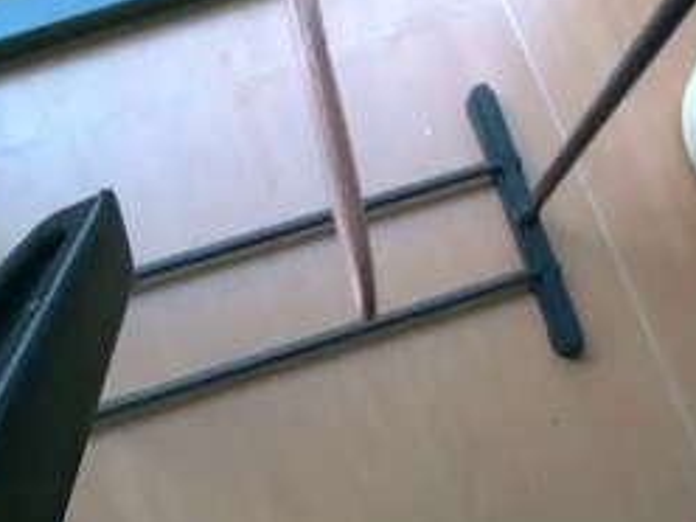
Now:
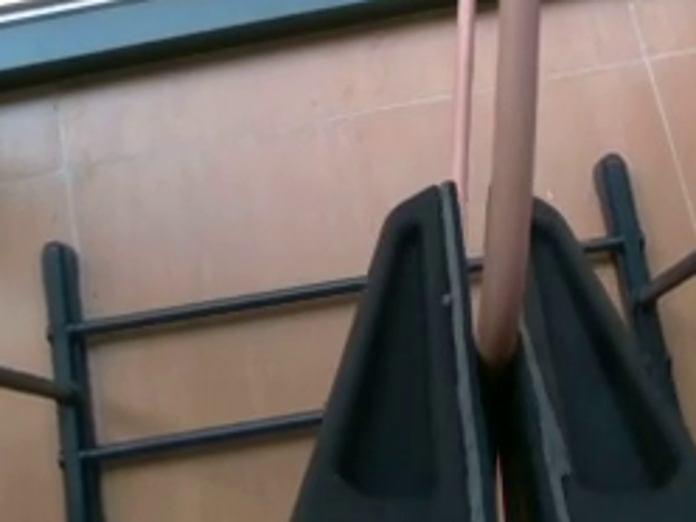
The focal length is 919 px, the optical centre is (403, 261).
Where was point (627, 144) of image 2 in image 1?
[493, 74]
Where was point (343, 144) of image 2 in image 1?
[225, 109]
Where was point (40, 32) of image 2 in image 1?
out of view
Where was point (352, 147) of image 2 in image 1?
[233, 111]
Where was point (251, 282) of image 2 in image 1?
[153, 251]
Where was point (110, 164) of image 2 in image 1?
out of view
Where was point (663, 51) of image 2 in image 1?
out of view
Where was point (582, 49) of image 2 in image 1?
out of view
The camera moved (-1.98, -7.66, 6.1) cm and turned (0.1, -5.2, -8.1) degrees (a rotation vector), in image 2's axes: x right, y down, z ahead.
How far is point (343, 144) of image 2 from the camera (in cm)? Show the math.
Same point in image 1: (225, 109)
Lens distortion: small
With the camera's turn undone = (225, 109) rotated by (-0.1, 5.2, 8.1) degrees = (333, 95)
Parallax in y = 95 - 144 = -49 px
Pixels from centre = 95 - 261 = -166 px
Depth = (focal length · move down - pixels from centre · move ahead) / parallax = (919 · (-7.66) - (-166) · 6.1) / (-49) = (-7039.54 - (-1012.6)) / (-49) = -6026.94 / (-49) = 123.0 cm
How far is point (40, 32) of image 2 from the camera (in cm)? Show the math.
Same point in image 1: out of view, so can't triangulate
Depth ≈ 121.6 cm
